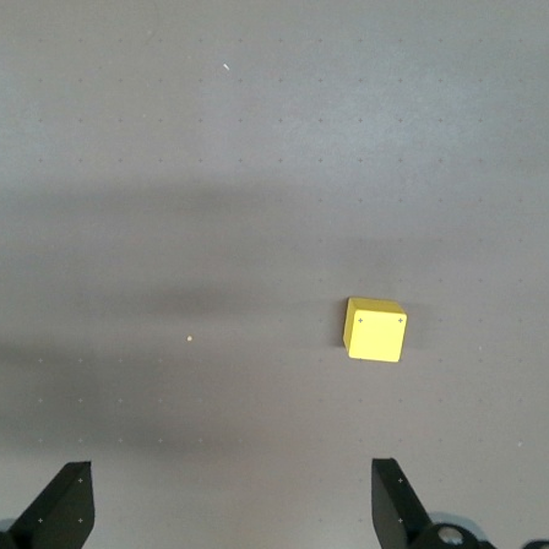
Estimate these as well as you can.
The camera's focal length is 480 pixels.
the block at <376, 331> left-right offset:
122 millimetres to the right.
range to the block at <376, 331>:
456 millimetres.
